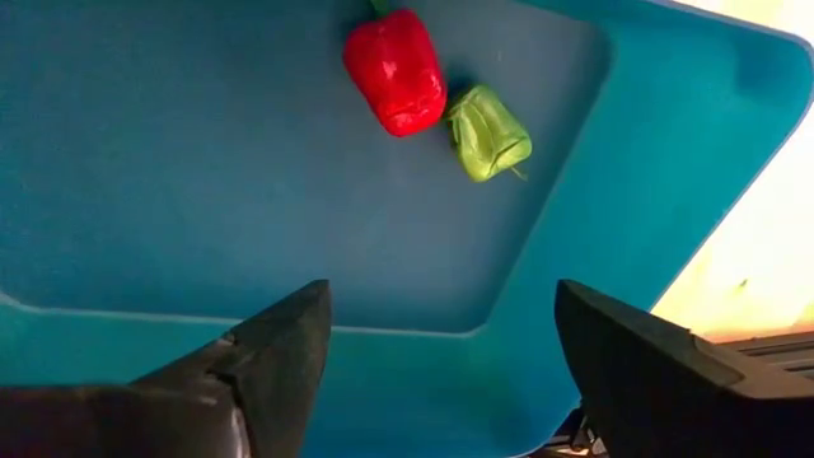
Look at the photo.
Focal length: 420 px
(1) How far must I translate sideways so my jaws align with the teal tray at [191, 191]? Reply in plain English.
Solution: That's 4.0 in left.
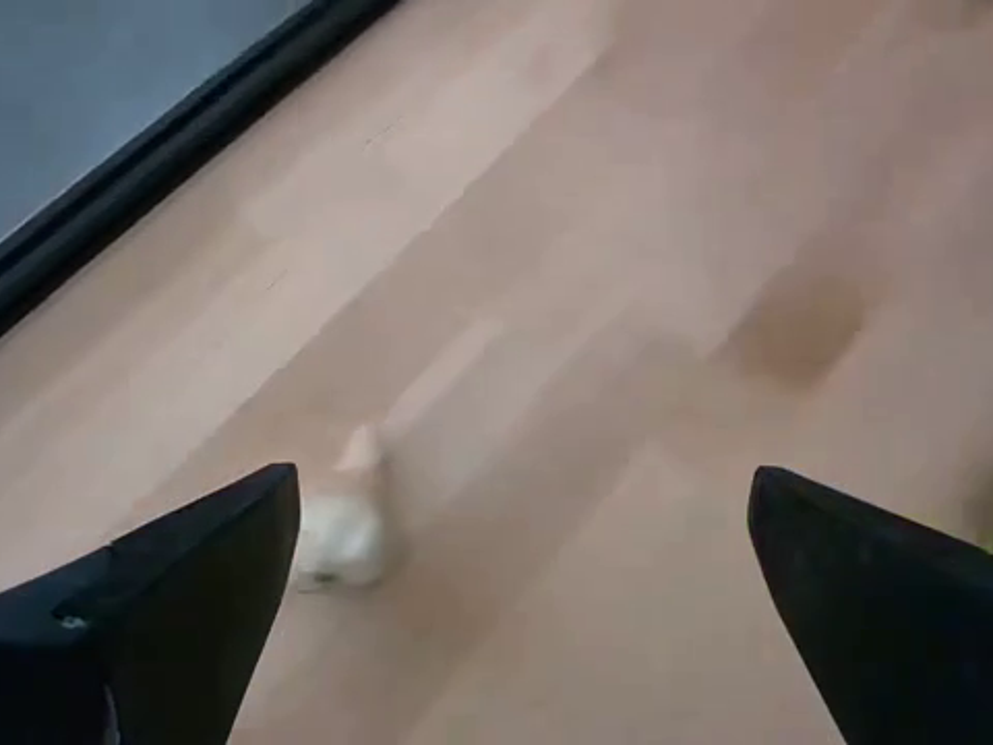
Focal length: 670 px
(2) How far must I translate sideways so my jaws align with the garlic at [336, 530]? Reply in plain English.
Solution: That's 2.3 in left.
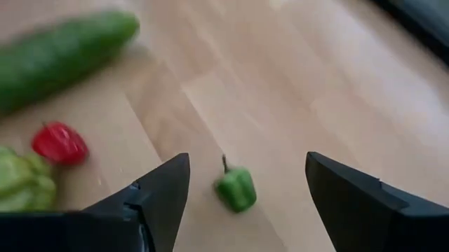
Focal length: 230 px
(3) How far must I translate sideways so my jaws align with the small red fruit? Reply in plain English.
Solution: That's 5.4 in left.
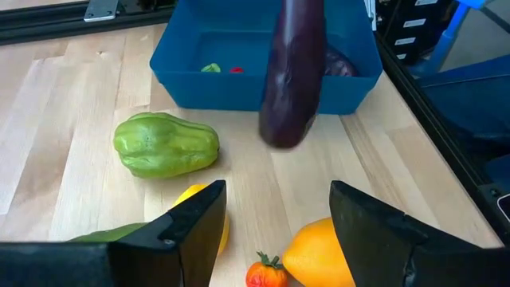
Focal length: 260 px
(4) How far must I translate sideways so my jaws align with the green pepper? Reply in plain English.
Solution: That's 3.8 in left.
